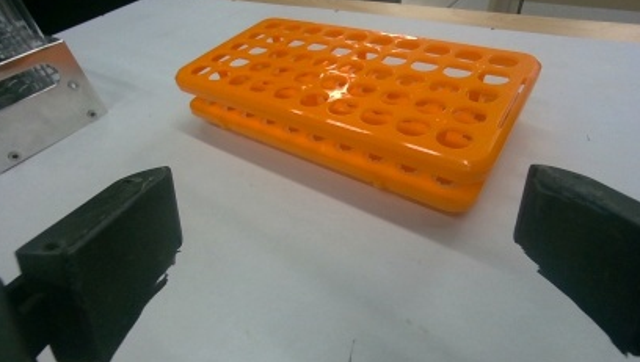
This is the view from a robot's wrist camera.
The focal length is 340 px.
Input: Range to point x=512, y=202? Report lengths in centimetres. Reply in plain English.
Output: Looking through the camera, point x=512, y=202 is about 19.9 cm away.
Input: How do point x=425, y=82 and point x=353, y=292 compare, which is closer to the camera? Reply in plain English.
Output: Between point x=425, y=82 and point x=353, y=292, the one more in the foreground is point x=353, y=292.
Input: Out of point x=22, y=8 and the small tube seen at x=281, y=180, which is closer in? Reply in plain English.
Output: I don't see a small tube.
